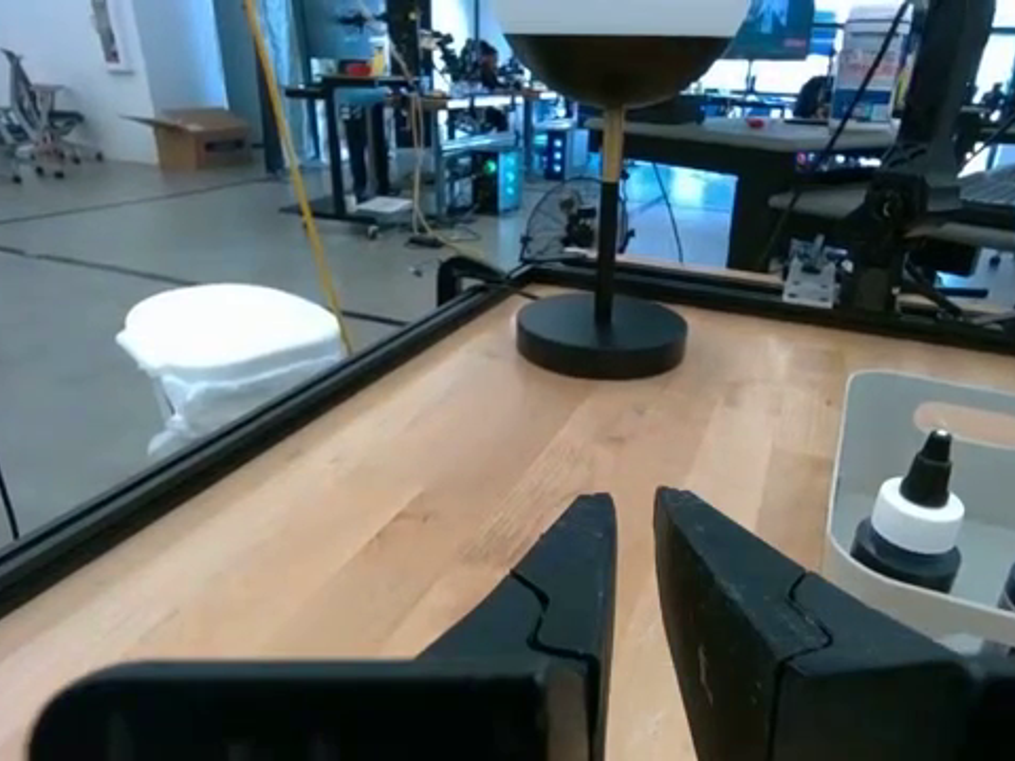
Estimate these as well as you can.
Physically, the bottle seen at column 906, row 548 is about 2.1 inches in length.
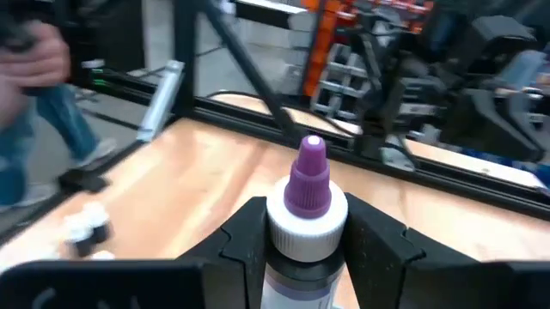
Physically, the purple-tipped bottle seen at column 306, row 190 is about 1.0 inches in length.
